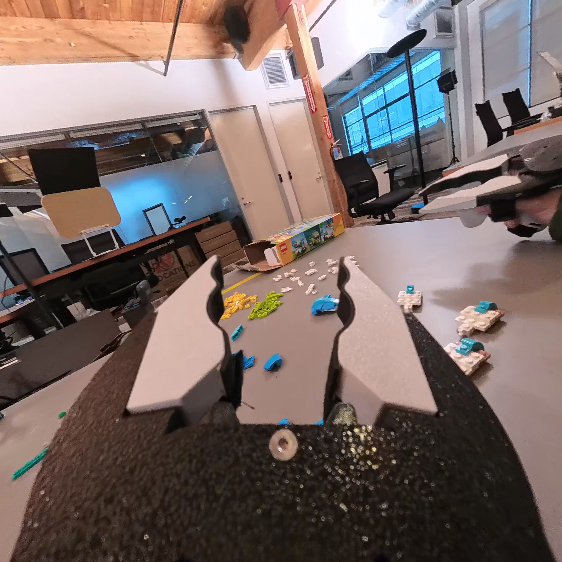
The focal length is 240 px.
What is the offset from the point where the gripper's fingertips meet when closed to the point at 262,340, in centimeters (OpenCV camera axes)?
(-2.6, 9.6, 17.0)

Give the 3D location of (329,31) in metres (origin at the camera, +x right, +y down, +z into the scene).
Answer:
(0.822, -4.213, 3.976)

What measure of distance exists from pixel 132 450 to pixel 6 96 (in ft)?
14.520

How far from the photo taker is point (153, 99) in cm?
333.6

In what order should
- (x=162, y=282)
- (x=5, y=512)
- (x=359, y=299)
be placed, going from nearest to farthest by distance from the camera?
(x=359, y=299)
(x=5, y=512)
(x=162, y=282)

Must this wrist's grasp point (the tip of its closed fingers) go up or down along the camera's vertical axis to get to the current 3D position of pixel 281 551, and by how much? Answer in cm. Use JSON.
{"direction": "down", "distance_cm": 5.8}

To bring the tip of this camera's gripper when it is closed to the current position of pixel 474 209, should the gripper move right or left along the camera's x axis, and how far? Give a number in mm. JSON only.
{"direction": "right", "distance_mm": 247}

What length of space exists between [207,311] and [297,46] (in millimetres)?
4304

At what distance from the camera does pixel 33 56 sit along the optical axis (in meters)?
2.618

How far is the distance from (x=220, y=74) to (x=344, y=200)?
282.6 cm

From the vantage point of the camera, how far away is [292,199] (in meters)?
4.787

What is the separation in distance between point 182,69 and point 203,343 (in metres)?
4.851

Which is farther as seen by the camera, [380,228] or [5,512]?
[380,228]

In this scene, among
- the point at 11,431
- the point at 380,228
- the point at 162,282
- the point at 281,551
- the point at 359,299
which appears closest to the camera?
the point at 281,551

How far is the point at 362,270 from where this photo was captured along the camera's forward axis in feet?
1.390

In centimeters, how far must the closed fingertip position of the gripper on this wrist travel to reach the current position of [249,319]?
26.0

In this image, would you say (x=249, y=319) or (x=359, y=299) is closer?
(x=359, y=299)

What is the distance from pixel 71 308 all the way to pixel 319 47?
5713 mm

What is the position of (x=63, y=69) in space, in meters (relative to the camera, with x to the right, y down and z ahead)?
(-2.592, -2.512, 2.805)

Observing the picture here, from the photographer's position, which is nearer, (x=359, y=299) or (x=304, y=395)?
(x=359, y=299)

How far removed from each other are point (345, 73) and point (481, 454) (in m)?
5.704

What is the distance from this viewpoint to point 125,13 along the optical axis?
2.902 metres

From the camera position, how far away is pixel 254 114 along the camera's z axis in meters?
4.223

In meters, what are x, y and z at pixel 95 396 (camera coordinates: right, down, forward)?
(-0.049, 0.030, 0.062)

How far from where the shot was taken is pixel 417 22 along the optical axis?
4.038m

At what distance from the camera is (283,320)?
353 millimetres

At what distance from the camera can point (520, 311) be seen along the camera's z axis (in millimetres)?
219
